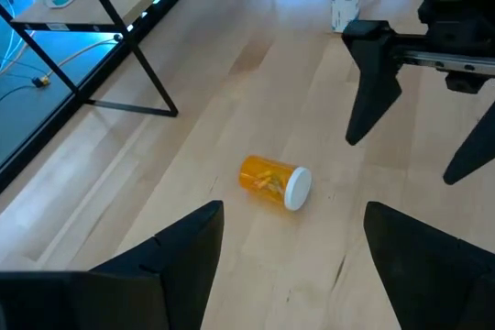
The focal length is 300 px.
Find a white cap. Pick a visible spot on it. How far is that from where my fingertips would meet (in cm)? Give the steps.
Where the fingertips would meet: pixel (294, 219), depth ≈ 11.0 cm
White cap: pixel (302, 178), depth ≈ 29.8 cm
Ahead = object depth - fingertip depth = 29.8 - 11.0 = 18.8 cm
Right of the fingertips ≈ 2.5 cm
Down from the fingertips ≈ -0.9 cm
Distance = √(ahead² + right² + down²) = √(18.8² + 2.5² + (-0.9)²) = 19.0 cm
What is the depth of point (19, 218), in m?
0.393
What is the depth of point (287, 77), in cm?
44.3
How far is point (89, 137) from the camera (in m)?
0.460
